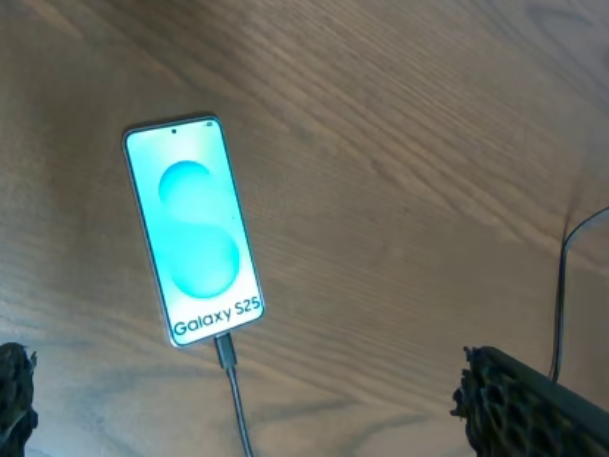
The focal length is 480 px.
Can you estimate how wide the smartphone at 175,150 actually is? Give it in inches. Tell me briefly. The smartphone at 175,150 is approximately 2.6 inches in width.
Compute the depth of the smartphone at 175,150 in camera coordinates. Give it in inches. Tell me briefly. The smartphone at 175,150 is at a depth of 12.5 inches.
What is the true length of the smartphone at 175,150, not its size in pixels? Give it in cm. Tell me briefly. Measured along its longest side, the smartphone at 175,150 is about 14.5 centimeters.
